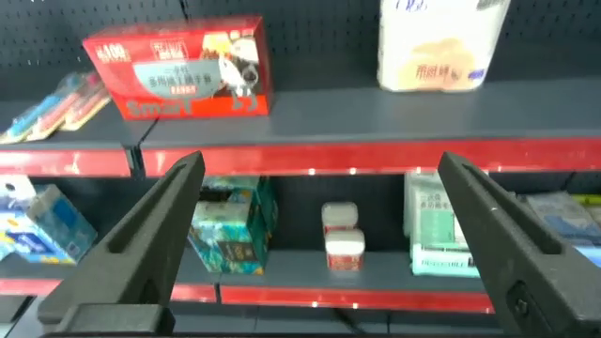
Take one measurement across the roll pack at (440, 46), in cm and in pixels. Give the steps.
Physical span ≈ 15.7 cm
Opposite edges: (378, 46), (496, 46)
Span in the image = 496 − 378 = 118 px
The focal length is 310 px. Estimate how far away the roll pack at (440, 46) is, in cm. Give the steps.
Depth = focal length × physical span / span in the image = 310 × 15.7 / 118 = 41.2 cm
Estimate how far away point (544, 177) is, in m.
0.803
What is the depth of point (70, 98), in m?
0.568
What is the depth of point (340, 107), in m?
0.470
